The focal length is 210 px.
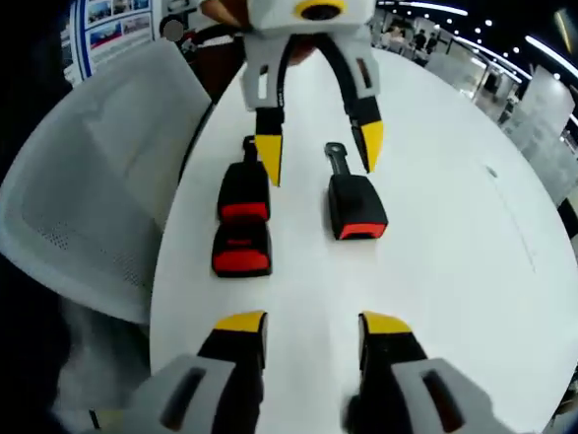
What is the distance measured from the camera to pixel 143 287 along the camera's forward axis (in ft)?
0.59

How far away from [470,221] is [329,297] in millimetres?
247

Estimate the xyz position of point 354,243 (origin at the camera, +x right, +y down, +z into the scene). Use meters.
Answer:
(0.066, 0.026, 0.202)

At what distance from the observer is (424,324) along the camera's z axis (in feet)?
0.50

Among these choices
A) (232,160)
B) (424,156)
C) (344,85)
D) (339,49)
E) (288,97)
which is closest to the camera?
(339,49)

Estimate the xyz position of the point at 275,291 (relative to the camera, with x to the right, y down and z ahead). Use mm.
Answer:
(-13, 65, 174)

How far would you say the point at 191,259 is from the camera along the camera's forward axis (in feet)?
0.61

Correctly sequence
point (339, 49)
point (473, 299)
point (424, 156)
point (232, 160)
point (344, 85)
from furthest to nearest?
point (424, 156)
point (232, 160)
point (473, 299)
point (344, 85)
point (339, 49)

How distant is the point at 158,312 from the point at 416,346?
20.4cm

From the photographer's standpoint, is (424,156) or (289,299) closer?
(289,299)

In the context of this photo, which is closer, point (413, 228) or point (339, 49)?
point (339, 49)

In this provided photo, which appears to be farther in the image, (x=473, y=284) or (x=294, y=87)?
(x=294, y=87)

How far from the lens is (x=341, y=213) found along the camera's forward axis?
0.19 meters

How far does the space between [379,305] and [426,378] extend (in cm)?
12.9

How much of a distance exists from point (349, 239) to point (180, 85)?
41.3 cm

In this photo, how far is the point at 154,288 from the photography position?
167 mm

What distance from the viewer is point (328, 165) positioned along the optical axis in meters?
0.27

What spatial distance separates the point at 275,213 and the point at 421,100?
2.030ft

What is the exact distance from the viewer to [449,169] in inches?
11.27

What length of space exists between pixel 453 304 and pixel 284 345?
18.4 centimetres

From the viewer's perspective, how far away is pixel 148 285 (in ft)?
0.62

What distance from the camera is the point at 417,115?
39.7cm

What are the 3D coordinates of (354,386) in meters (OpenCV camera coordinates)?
(0.052, 0.141, 0.125)
